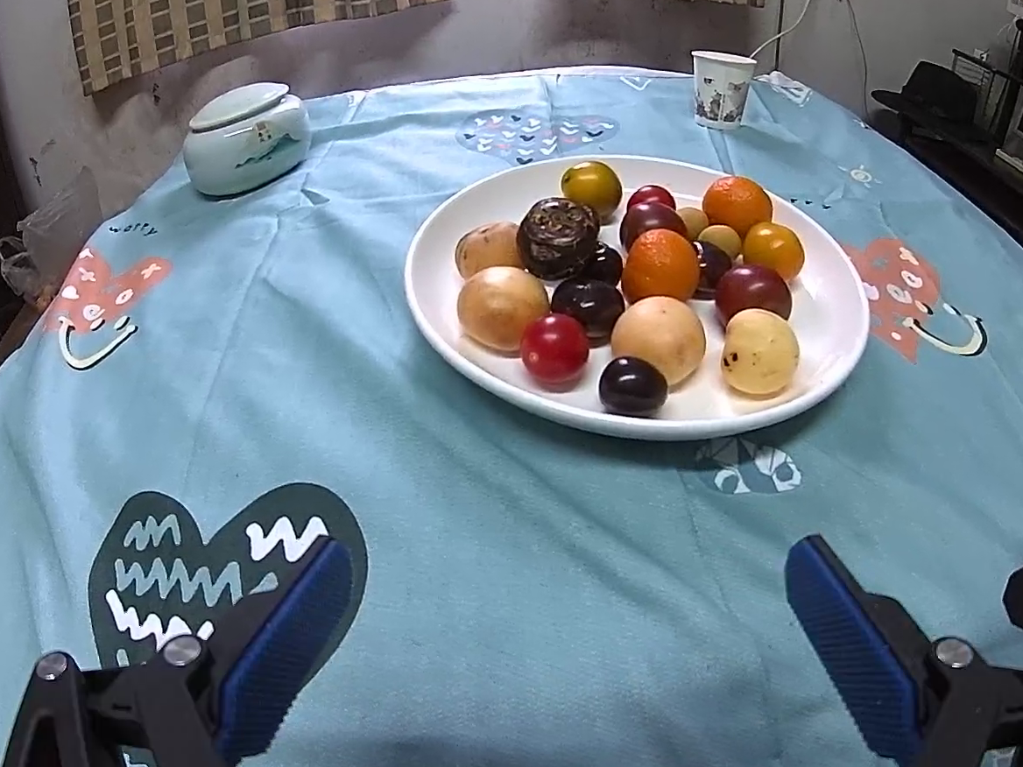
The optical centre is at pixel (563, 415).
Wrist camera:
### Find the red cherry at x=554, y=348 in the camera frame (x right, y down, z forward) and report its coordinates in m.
(-0.005, -0.016, 0.233)

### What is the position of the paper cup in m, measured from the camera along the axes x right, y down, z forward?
(0.163, -0.326, 0.486)

